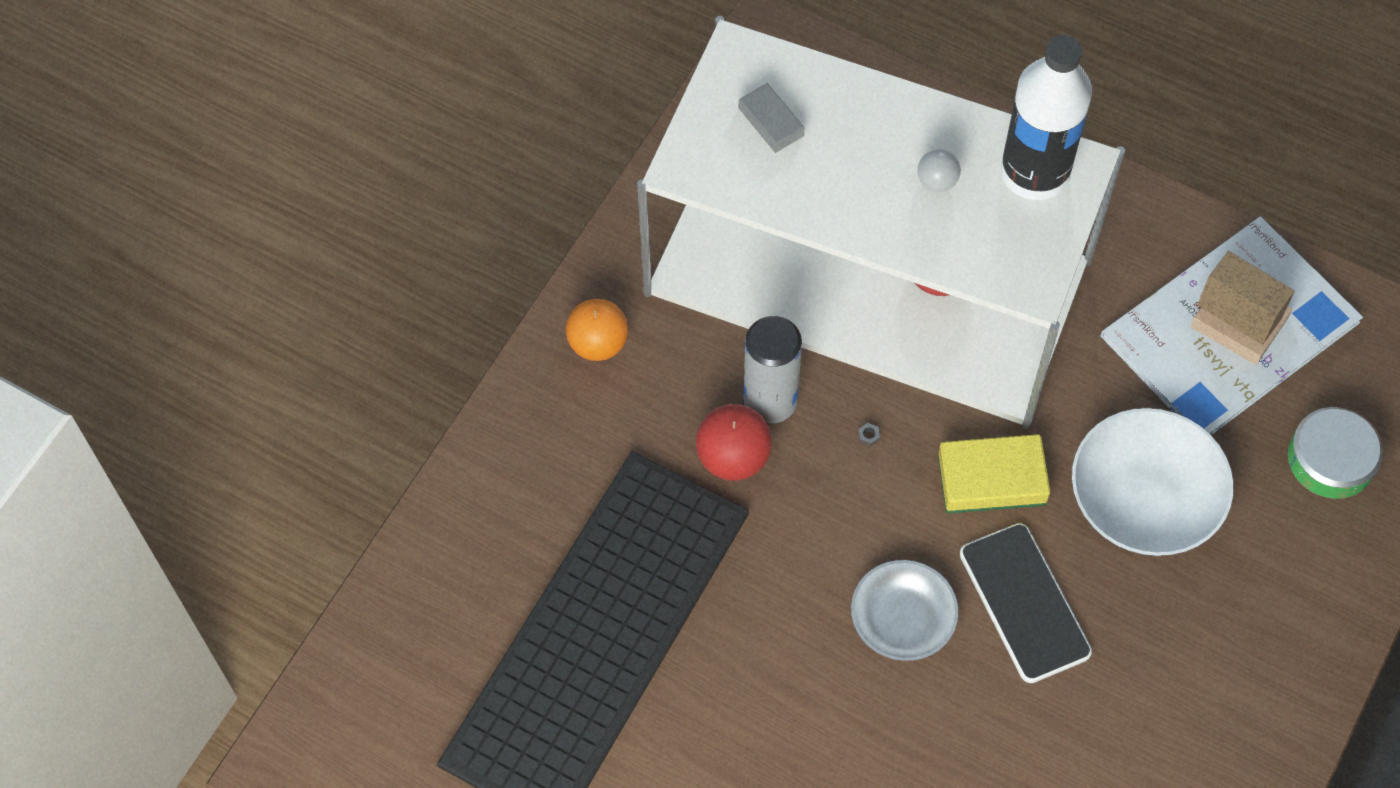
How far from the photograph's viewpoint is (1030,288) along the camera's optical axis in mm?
2074

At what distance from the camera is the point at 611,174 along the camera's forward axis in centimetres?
339.2

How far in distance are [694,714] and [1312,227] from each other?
1.61 m

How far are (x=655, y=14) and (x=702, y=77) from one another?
1.37 meters

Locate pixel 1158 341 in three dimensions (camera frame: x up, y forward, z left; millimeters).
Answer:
(52, 2277, -455)

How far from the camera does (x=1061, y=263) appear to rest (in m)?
2.08

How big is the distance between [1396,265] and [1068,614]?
1.39 meters

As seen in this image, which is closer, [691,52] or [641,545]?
[641,545]

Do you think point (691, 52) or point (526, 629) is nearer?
point (526, 629)

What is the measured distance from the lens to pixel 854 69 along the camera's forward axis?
2.18 metres

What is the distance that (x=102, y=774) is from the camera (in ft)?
8.99

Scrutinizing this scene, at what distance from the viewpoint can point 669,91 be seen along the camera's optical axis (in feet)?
11.34

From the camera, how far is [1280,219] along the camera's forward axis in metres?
3.35

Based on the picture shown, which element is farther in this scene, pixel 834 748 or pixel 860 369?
pixel 860 369

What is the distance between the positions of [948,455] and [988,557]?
105mm

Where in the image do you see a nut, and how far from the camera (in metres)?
[869, 429], 2.244 metres

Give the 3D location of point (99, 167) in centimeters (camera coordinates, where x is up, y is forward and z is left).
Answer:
(33.6, 340.2, 89.0)

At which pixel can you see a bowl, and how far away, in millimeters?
[1152, 481], 2219 millimeters

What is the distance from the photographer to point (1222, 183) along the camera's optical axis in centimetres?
337.9
